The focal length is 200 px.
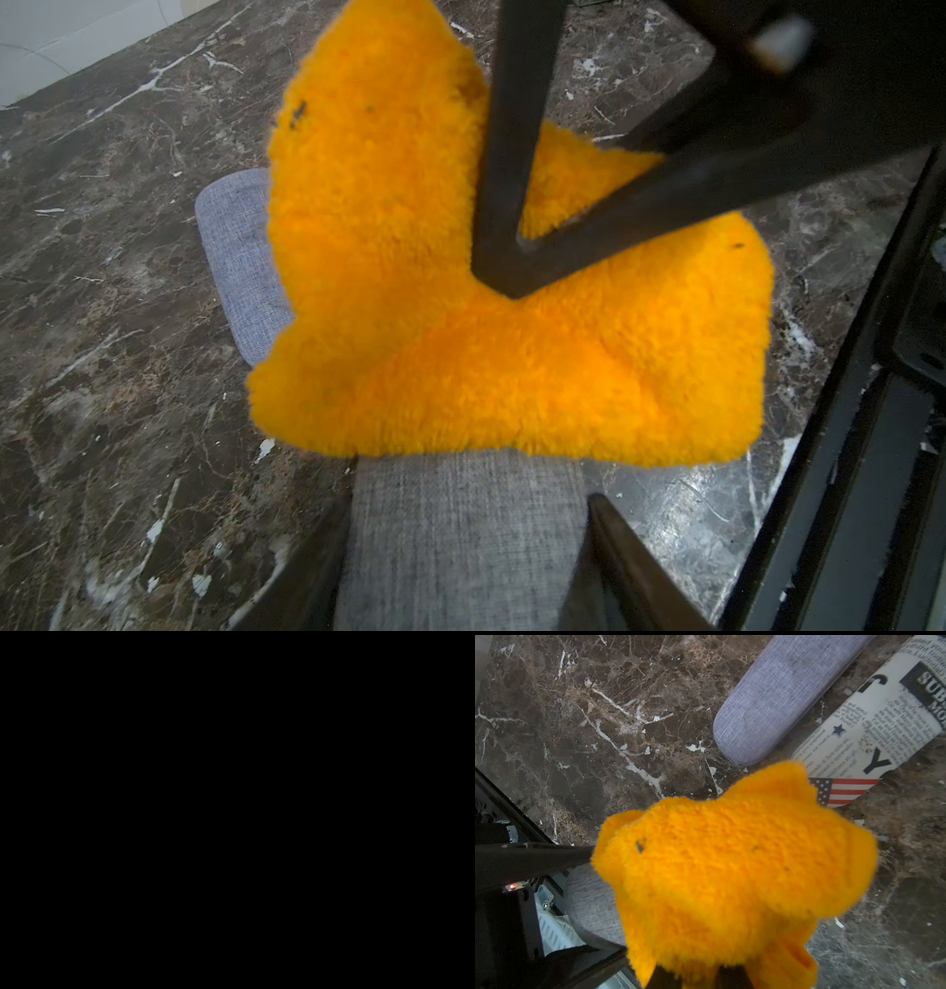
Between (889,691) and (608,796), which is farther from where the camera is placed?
(608,796)

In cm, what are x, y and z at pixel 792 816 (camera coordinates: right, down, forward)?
(2.6, 0.1, 6.5)

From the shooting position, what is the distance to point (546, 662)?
31.4 centimetres

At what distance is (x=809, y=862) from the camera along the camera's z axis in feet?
0.20

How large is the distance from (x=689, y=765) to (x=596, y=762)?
0.15 meters

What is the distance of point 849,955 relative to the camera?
185 mm

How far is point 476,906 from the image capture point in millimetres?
95

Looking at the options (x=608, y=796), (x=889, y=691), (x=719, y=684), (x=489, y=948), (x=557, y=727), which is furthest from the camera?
(x=557, y=727)

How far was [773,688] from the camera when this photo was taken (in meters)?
0.17

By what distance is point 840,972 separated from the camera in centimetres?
18.7

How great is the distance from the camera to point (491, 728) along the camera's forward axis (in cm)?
36.2

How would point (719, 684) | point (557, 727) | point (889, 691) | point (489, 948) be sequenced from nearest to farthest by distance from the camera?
point (489, 948), point (889, 691), point (719, 684), point (557, 727)

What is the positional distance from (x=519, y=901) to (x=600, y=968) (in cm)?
7.2

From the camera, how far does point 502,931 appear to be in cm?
11.3

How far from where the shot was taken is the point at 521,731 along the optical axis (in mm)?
333

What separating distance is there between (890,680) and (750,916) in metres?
0.18

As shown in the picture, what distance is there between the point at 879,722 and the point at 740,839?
157 mm

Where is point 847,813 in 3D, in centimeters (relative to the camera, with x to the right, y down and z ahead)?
(12.2, 0.1, 18.5)

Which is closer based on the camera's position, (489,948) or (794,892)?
(794,892)

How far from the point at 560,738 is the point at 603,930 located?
306 mm

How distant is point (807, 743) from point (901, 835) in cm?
10.6

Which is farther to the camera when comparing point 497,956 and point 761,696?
point 761,696

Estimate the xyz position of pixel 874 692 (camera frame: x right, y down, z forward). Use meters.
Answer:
(0.117, -0.080, 0.149)
